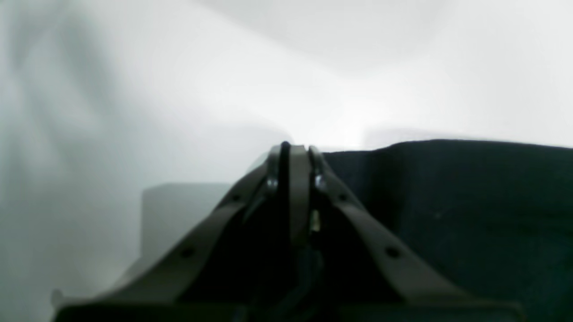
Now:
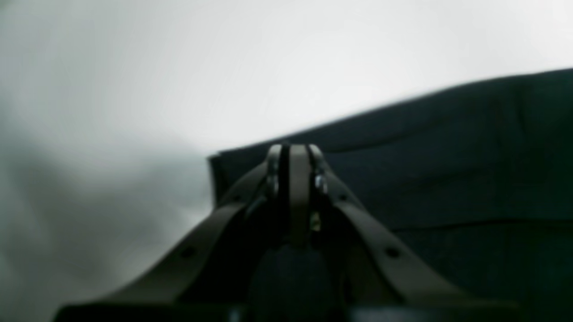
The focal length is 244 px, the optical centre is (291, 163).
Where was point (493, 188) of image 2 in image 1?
out of view
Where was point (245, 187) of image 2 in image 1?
on the gripper
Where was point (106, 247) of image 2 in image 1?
out of view
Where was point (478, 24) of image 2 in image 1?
out of view
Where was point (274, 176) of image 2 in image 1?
on the gripper
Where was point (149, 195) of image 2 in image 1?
out of view
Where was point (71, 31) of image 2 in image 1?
out of view
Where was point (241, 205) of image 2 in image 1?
on the gripper
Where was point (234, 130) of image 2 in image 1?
out of view
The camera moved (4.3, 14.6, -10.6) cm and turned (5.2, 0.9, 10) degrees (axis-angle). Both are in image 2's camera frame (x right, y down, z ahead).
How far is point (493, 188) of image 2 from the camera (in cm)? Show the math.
Same point in image 1: out of view, so can't triangulate
Depth by eye ≈ 18.5 cm
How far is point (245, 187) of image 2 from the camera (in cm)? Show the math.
Same point in image 1: it moves with the camera, so can't triangulate
Depth by eye ≈ 9.2 cm
